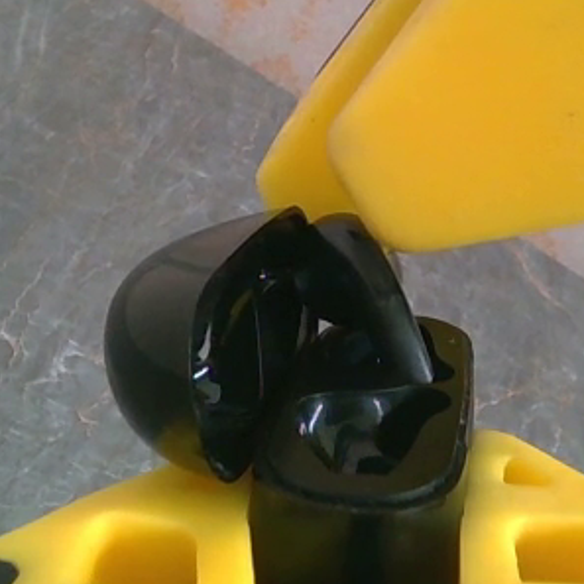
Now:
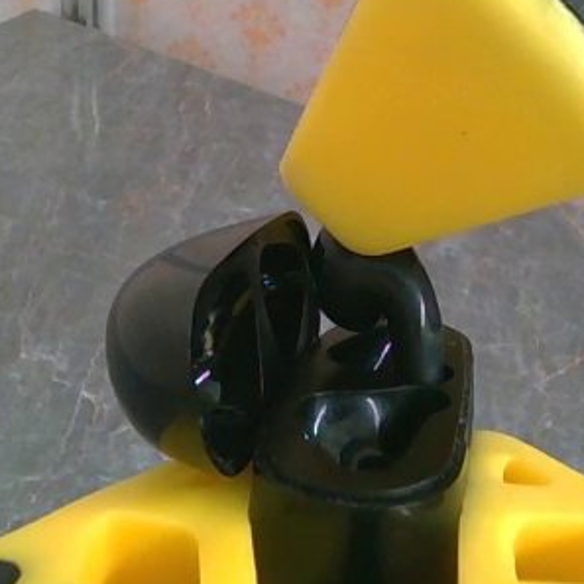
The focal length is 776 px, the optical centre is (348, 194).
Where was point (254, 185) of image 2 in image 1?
[213, 151]
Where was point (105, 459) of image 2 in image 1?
[17, 410]
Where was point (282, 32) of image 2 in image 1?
[263, 2]
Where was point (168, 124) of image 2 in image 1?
[131, 68]
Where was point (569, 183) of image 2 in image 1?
moved
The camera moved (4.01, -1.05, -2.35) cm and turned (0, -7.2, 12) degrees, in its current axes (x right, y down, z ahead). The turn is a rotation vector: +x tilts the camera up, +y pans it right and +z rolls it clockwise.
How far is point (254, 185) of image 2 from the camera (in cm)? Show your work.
Same point in image 1: (213, 151)
Lens distortion: small
Corrected for the turn = (213, 151) rotated by (0, 7.2, -12) degrees = (305, 170)
Parallax in x = 305 - 254 = 51 px
Pixels from centre = 305 - 348 = -43 px
Depth = (focal length × move right - pixels from centre × move ahead) / parallax = (776 × 4.01 - (-43) × (-2.35)) / 51 = (3111.76 - 101.05) / 51 = 3010.71 / 51 = 59.0 cm
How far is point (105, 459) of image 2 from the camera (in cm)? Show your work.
Same point in image 1: (17, 410)
Lens distortion: small
Corrected for the turn = (17, 410) rotated by (0, 7.2, -12) degrees = (175, 453)
Parallax in x = 175 - 105 = 70 px
Pixels from centre = 175 - 348 = -173 px
Depth = (focal length × move right - pixels from centre × move ahead) / parallax = (776 × 4.01 - (-173) × (-2.35)) / 70 = (3111.76 - 406.55) / 70 = 2705.21 / 70 = 38.6 cm
